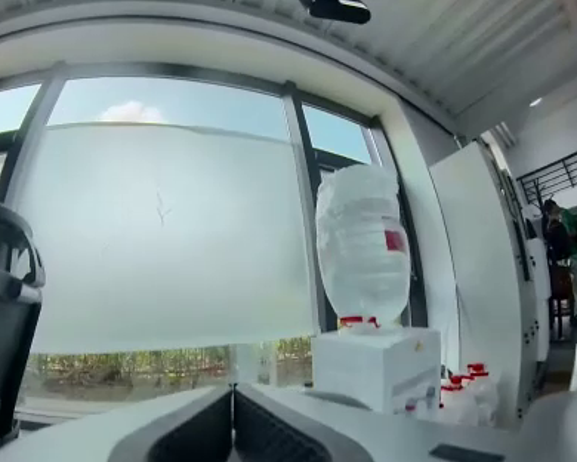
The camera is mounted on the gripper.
Q: How far is the spot at pixel (225, 227) from me, looking through this camera? Use metres. Just the number.
A: 1.119
Q: Find the distance between the spot at pixel (108, 347) and the camera. Use metres. Just the number.
A: 0.663
Q: From this vantage point, how far off is the spot at pixel (116, 270)? Use metres. Just the number.
A: 0.790
Q: Estimate the camera's range to the spot at pixel (225, 101). Use metres. Just the number.
A: 1.460
Q: Work out how much farther the spot at pixel (323, 111) lies from the camera than the spot at pixel (372, 166) does. Use metres. Just the number.
A: 1.284
Q: How much distance separates the camera from the spot at pixel (22, 243)? Use metres. Just the number.
A: 0.252
Q: Length of the straight line joining the spot at pixel (225, 101) and the spot at pixel (225, 227)? Use metres. Just the number.
A: 0.963
